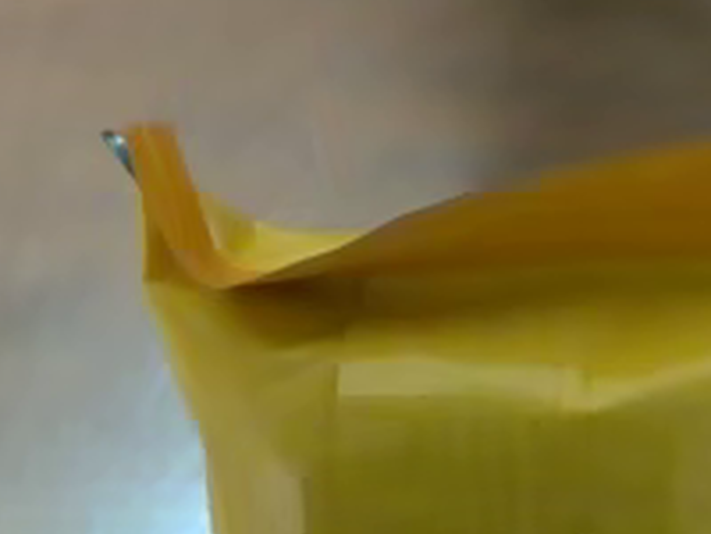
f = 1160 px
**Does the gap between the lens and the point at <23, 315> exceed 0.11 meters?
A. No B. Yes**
B.

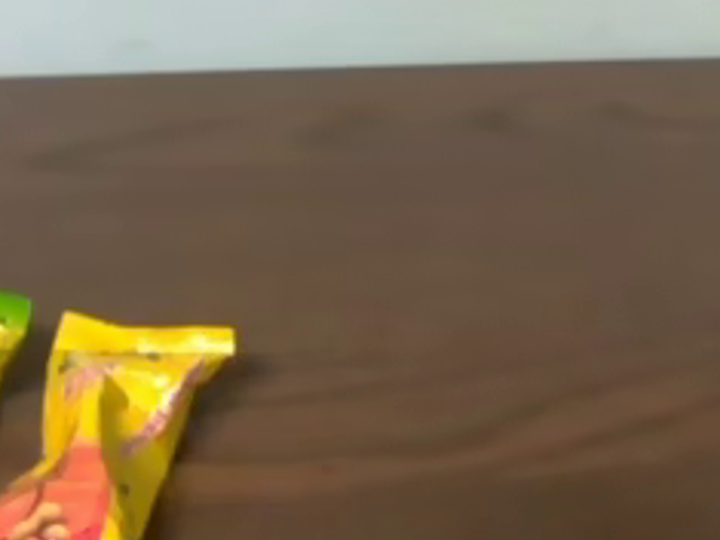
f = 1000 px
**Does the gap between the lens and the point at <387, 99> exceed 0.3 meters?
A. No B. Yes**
B.

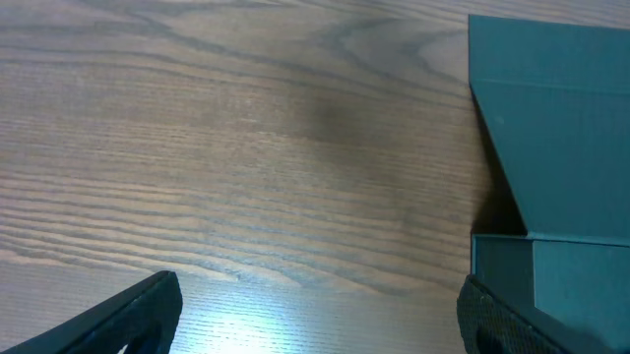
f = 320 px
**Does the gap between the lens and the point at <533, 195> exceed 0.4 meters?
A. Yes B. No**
B.

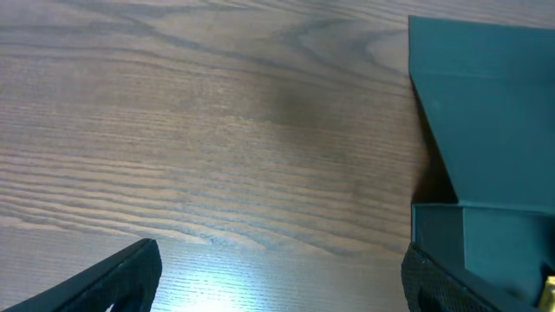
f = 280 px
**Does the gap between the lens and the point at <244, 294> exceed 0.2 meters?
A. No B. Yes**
B.

